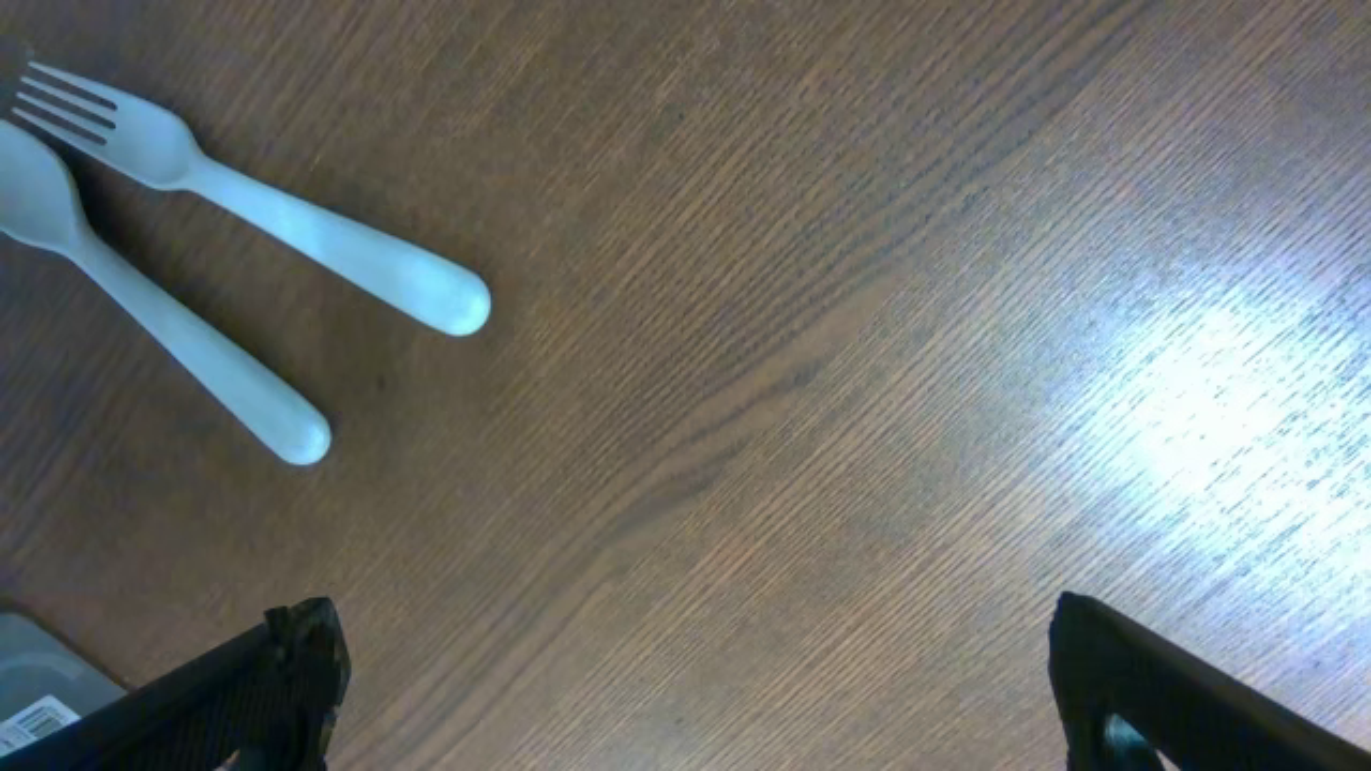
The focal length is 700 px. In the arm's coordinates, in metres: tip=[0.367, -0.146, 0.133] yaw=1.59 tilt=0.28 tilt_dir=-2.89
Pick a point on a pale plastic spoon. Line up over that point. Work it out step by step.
Pale plastic spoon: pixel (39, 204)
Where the gripper would land: (709, 422)
Gap right in the picture ≈ -0.222 m
Gap up in the picture ≈ 0.072 m
Picture right, in the arm's axes = (cos(yaw), sin(yaw)) = (cos(1.59), sin(1.59)) = (-0.019, 1.000)
Picture up, in the arm's axes = (-sin(yaw), cos(yaw)) = (-1.000, -0.019)
Move = gap right · picture right + gap up · picture up = -0.222 · (-0.019, 1.000) + 0.072 · (-1.000, -0.019) = (-0.068, -0.223) m
Target = tip + move = (0.367, -0.146) + (-0.068, -0.223) = (0.299, -0.369) m
Length of the move = √((-0.068)² + (-0.223)²) = 0.233 m
Lined up already (within 0.02 m)? 0.233 ≥ 0.02, so no
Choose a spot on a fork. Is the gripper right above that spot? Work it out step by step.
Fork: pixel (140, 140)
Where the gripper would land: (709, 422)
Gap right in the picture ≈ -0.185 m
Gap up in the picture ≈ 0.093 m
Picture right, in the arm's axes = (cos(yaw), sin(yaw)) = (cos(1.59), sin(1.59)) = (-0.019, 1.000)
Picture up, in the arm's axes = (-sin(yaw), cos(yaw)) = (-1.000, -0.019)
Move = gap right · picture right + gap up · picture up = -0.185 · (-0.019, 1.000) + 0.093 · (-1.000, -0.019) = (-0.089, -0.187) m
Target = tip + move = (0.367, -0.146) + (-0.089, -0.187) = (0.278, -0.333) m
Length of the move = √((-0.089)² + (-0.187)²) = 0.207 m
Lined up (within 0.02 m)? 0.207 ≥ 0.02, so no
